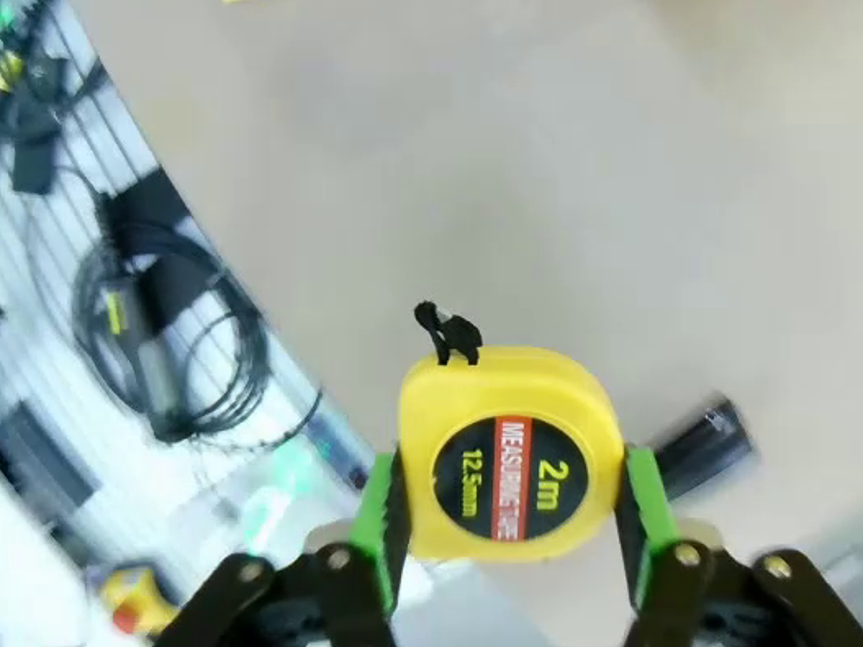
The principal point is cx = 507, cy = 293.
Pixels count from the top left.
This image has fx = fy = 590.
Question: Give the tape measure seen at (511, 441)'s coordinates in the camera frame, in cm, with axes x right, y down, z forward.
Answer: (0.1, 3.2, 12.8)

